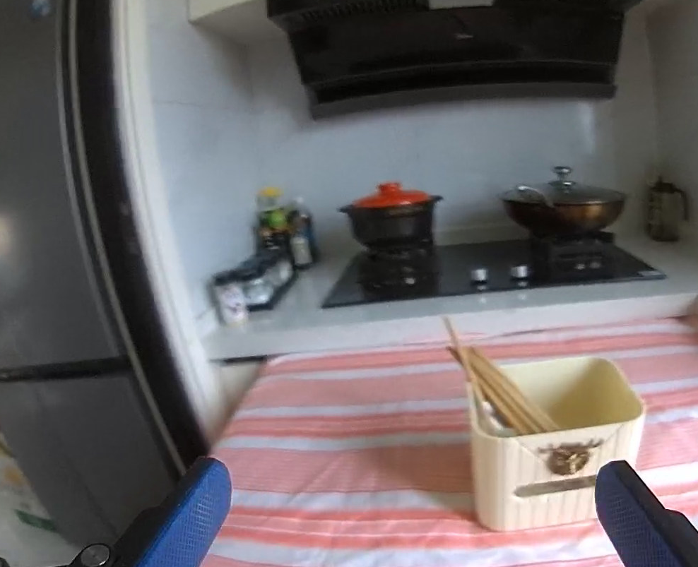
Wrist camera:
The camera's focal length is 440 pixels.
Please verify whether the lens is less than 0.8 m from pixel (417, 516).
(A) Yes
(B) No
(A)
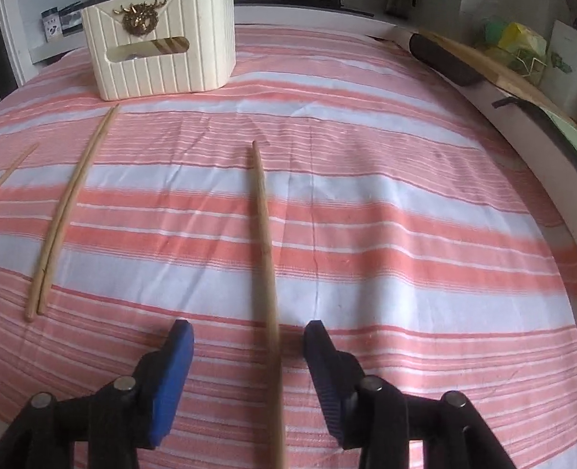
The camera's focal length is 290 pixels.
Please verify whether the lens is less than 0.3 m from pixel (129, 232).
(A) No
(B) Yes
(B)
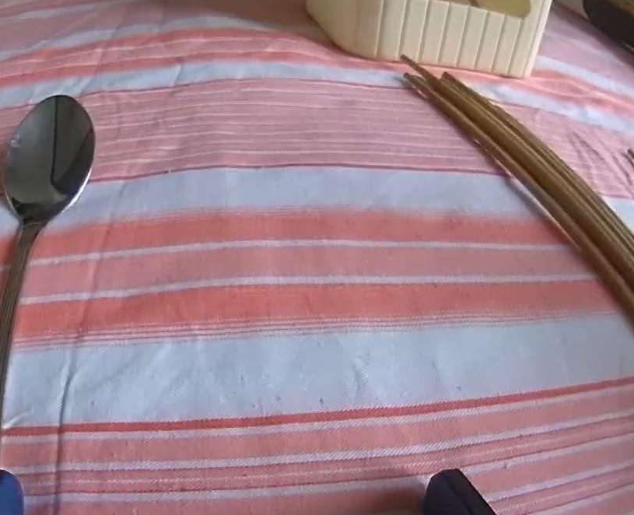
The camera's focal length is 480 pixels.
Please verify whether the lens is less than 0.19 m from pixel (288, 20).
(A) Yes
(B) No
(B)
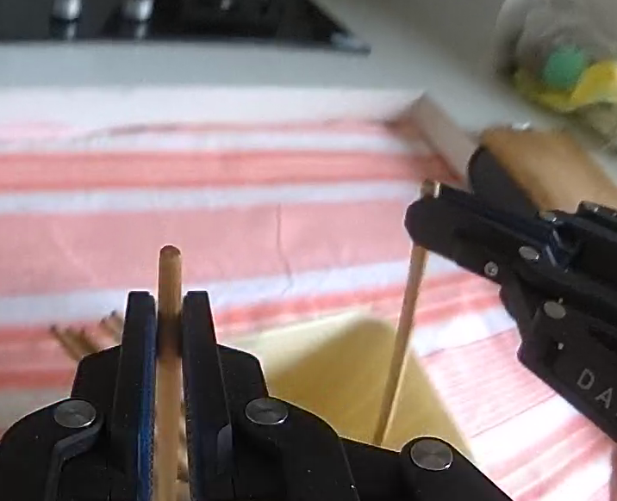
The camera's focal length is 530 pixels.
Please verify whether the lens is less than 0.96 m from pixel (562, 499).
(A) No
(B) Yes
(B)
